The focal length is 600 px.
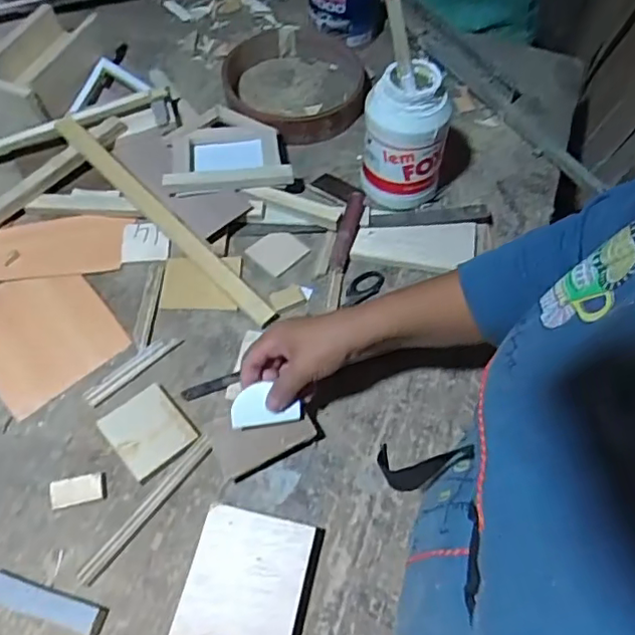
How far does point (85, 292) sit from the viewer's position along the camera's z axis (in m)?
0.691

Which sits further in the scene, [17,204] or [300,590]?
[17,204]

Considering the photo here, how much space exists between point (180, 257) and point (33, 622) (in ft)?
1.278

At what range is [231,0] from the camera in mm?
955

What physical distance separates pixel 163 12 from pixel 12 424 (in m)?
0.674

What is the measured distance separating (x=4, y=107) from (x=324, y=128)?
0.469 metres

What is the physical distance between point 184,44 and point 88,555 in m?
0.721

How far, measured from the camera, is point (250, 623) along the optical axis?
48.6 centimetres

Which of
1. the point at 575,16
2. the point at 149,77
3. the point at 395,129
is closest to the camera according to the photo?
the point at 395,129

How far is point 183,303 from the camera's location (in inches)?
26.77

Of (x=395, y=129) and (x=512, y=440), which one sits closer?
(x=512, y=440)

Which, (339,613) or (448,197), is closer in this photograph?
(339,613)

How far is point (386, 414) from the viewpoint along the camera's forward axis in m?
0.605

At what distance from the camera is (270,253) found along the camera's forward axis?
71.1 centimetres

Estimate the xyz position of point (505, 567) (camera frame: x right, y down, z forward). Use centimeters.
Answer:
(8.8, 11.6, 28.0)

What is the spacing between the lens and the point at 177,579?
1.724 ft

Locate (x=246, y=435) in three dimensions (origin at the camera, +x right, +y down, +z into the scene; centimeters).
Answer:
(-6.5, 10.9, 55.6)

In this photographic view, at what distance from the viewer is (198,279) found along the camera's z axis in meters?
0.690

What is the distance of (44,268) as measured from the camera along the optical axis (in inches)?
27.24

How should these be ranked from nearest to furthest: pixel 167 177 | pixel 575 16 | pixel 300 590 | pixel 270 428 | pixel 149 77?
pixel 300 590, pixel 270 428, pixel 167 177, pixel 149 77, pixel 575 16

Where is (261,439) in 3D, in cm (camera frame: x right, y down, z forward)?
(-5.2, 11.3, 55.9)

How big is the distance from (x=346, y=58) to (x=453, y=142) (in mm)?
218

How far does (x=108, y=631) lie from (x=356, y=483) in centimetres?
24.5
